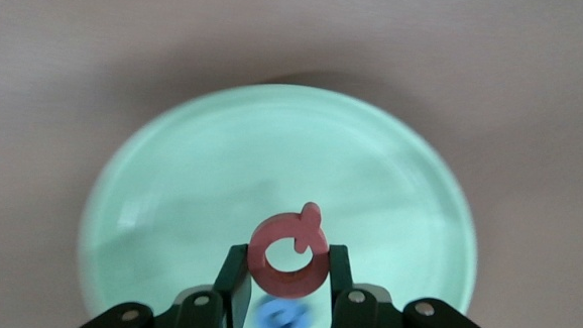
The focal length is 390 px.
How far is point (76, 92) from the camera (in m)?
0.20
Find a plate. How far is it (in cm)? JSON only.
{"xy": [192, 173], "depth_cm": 20.6}
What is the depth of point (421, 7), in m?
0.19
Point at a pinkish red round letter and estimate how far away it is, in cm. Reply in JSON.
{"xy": [286, 258], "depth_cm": 21.8}
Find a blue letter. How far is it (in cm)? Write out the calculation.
Location: (282, 320)
Opposite edges: (255, 317), (310, 324)
Size in pixels = √((310 - 255)² + (324 - 317)²) = 55 px
Actual size ≈ 3.1 cm
Distance = focal length · actual size / size in pixels = 390 · 3.1 / 55 = 22.0 cm
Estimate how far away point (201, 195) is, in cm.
21.0
